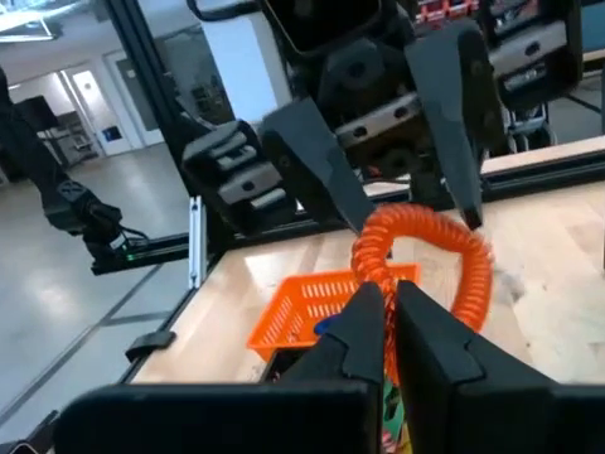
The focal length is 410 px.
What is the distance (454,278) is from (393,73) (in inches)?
13.09

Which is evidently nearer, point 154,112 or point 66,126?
point 154,112

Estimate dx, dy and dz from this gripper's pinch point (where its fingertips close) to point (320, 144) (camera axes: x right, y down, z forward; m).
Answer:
(-0.014, -0.053, 0.058)

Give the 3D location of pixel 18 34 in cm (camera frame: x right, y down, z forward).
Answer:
(-304.7, -207.8, 472.7)

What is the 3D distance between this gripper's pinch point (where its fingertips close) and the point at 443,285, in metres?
0.37

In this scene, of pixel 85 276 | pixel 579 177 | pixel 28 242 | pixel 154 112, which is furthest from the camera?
pixel 28 242

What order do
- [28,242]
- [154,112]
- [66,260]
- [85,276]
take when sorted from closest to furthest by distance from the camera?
[154,112] → [85,276] → [66,260] → [28,242]

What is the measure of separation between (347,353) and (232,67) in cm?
500.0

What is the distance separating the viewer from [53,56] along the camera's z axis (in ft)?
15.62

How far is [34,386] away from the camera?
210.8cm

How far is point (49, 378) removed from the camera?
212.8 cm

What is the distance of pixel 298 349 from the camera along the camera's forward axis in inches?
13.70

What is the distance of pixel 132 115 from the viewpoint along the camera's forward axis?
4779 millimetres

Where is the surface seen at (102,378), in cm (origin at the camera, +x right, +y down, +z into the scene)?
(-92.5, 71.0, 199.3)

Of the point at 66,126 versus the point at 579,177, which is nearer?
the point at 579,177

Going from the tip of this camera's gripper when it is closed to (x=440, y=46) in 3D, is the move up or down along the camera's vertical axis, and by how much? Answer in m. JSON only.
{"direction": "up", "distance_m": 0.090}

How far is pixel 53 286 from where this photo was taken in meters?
3.31

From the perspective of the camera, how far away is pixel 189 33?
4729mm

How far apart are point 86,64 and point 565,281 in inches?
210.20

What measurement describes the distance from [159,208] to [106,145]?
1.85 m

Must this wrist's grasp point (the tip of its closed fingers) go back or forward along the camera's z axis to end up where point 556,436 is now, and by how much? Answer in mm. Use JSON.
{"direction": "back", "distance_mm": 74}

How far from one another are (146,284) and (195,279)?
7.803 feet

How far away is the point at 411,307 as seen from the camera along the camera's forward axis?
8.5 centimetres

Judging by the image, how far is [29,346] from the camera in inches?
99.28

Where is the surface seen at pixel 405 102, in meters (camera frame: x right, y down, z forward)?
(0.047, -0.057, 0.182)

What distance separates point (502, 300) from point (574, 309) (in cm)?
6.5

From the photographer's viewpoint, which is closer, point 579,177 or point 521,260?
point 521,260
